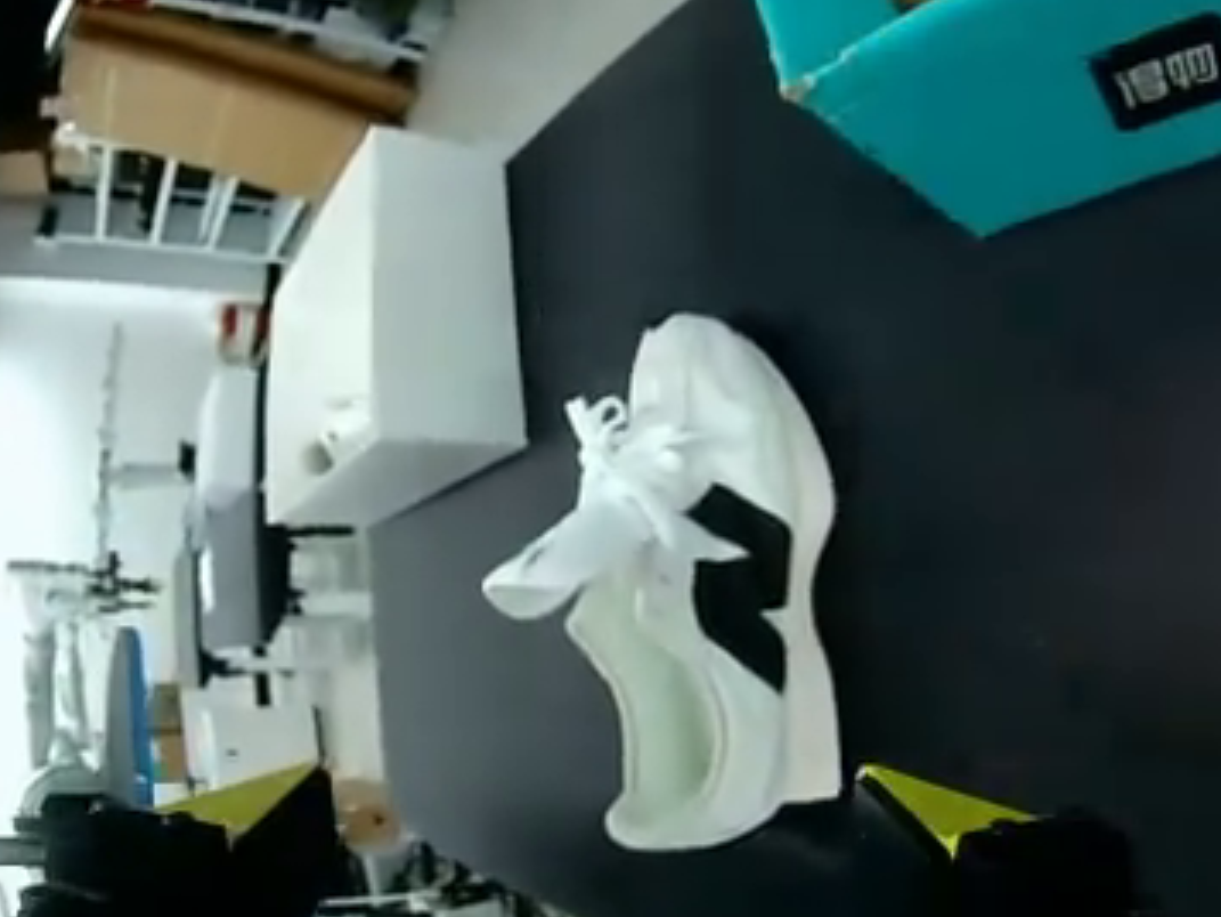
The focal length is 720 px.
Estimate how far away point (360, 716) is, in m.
3.20
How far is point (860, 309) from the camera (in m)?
0.36
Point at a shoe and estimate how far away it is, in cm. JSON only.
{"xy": [678, 562], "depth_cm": 34.0}
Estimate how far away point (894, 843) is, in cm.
8.7
